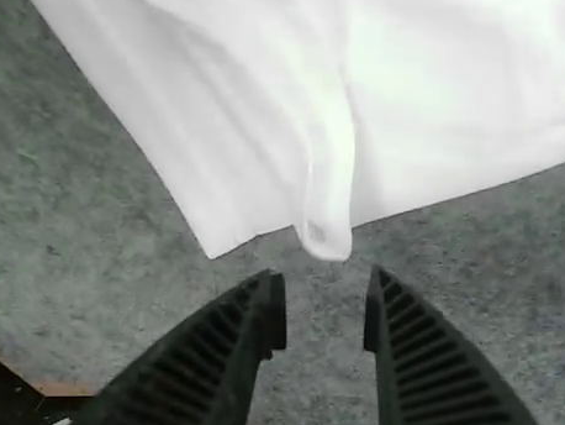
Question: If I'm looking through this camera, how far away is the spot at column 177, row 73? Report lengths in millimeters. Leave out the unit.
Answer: 142

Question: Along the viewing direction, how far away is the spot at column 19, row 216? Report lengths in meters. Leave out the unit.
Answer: 0.170

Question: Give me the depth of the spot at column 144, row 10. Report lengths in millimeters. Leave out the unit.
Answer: 134

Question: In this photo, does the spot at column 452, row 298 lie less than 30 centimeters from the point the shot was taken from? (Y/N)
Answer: Y

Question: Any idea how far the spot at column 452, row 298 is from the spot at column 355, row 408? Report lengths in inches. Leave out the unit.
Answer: 2.3

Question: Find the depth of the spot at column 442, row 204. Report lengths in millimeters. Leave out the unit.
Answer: 152

